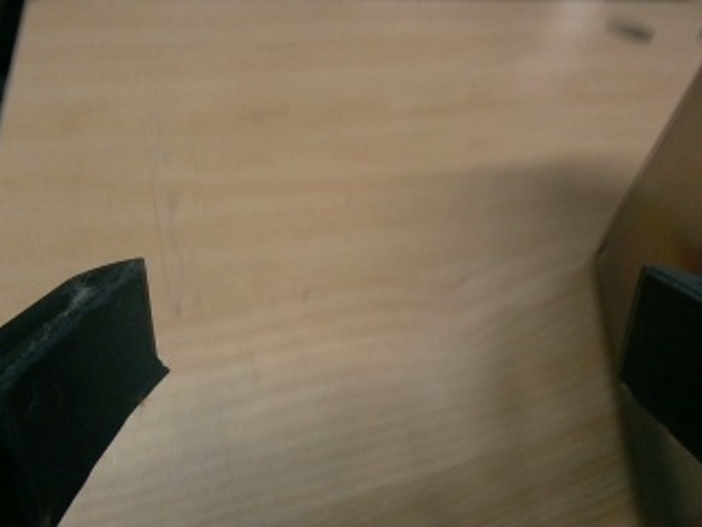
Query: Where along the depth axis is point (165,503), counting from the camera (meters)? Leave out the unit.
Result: 0.151
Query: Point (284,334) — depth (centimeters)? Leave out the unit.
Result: 19.7
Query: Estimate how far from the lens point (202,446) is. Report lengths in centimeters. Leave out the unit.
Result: 16.3
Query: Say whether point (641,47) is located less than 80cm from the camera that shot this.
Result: Yes
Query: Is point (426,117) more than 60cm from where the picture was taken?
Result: No
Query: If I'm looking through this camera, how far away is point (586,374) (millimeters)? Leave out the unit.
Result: 203
